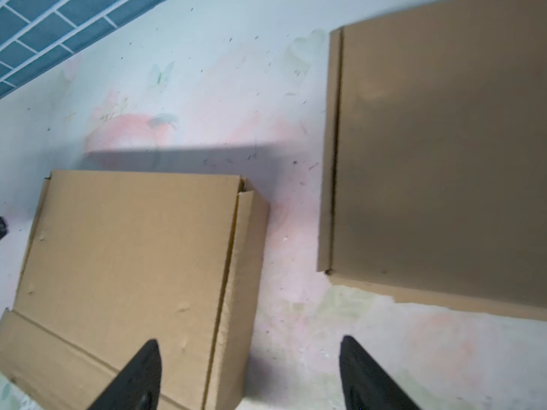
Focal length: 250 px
Prompt: how far is the box at (x=461, y=205) in front of gripper along the direction its pointing
(Unit: millimetres) A rough figure will do. Format: JSON
Response: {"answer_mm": 56}

Prompt: Sideways, where's the box at (x=461, y=205) compared to the fingertips, in millimetres? A rough figure will do. Format: JSON Use signs: + is right.
Response: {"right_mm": 114}

Prompt: In camera terms, does the TCP go up or down to point at the box at (x=461, y=205)? Format: JSON
Response: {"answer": "up"}

